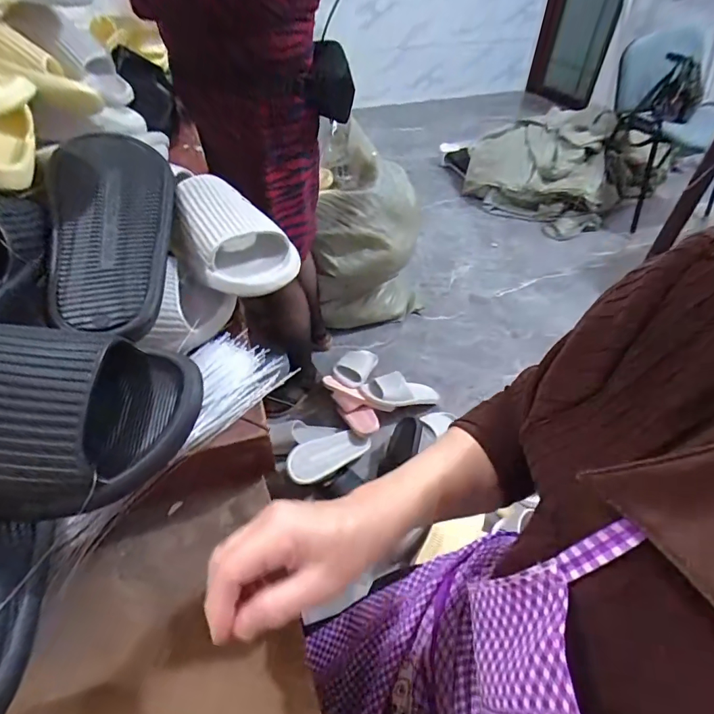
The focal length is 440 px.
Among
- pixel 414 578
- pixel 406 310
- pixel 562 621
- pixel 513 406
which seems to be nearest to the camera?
pixel 562 621

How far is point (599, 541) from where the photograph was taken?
0.185 meters

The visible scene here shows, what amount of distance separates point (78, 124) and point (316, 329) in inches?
43.26

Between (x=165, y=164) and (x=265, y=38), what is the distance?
457mm

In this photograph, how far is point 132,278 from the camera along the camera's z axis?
366mm

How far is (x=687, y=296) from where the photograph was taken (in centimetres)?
18.6

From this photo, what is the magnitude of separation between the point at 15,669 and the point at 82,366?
17.8cm

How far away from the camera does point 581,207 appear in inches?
96.97

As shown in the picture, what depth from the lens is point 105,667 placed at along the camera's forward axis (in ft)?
0.999

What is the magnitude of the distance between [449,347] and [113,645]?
1557 mm

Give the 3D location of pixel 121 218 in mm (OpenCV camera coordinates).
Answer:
(-216, -127, 403)

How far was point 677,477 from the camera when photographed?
0.525 feet

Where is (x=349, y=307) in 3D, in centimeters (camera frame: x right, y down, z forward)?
(-3.0, -19.2, 172.0)

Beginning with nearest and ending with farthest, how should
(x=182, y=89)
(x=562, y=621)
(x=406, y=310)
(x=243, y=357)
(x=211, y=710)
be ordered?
(x=562, y=621) → (x=211, y=710) → (x=243, y=357) → (x=182, y=89) → (x=406, y=310)

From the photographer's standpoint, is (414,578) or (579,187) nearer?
(414,578)

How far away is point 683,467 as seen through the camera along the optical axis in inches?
6.28

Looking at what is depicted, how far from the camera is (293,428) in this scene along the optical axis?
4.559 ft

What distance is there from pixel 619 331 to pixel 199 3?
83.0 cm

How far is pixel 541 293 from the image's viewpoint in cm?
202.2

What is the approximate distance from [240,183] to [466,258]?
1.484 m

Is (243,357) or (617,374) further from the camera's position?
(243,357)

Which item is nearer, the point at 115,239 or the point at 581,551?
the point at 581,551

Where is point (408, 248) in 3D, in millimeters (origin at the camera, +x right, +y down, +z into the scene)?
(183, -383, 1551)
